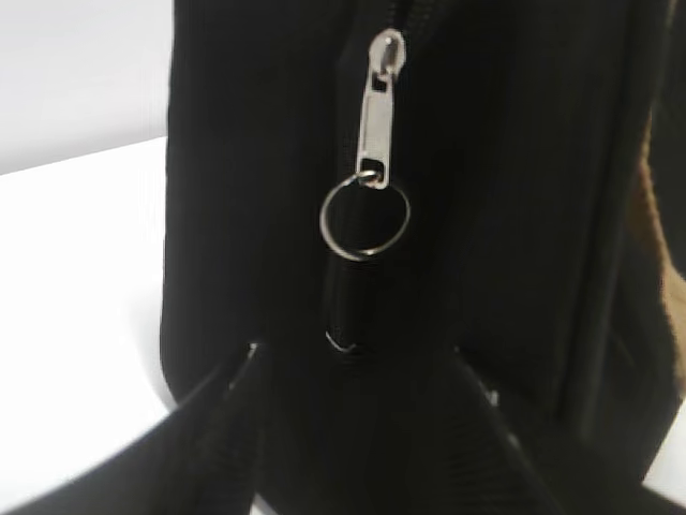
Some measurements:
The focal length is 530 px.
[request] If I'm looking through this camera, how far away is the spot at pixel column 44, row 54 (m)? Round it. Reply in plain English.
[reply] From the lens, the spot at pixel column 44, row 54 is about 0.34 m away.
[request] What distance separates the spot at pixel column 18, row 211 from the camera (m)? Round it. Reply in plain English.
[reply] In camera coordinates, the spot at pixel column 18, row 211 has a depth of 0.30 m.
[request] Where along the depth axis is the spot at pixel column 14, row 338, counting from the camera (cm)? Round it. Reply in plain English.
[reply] The distance from the camera to the spot at pixel column 14, row 338 is 22 cm.
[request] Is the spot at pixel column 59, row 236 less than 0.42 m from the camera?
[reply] yes
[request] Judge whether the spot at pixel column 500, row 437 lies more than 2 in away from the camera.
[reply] yes
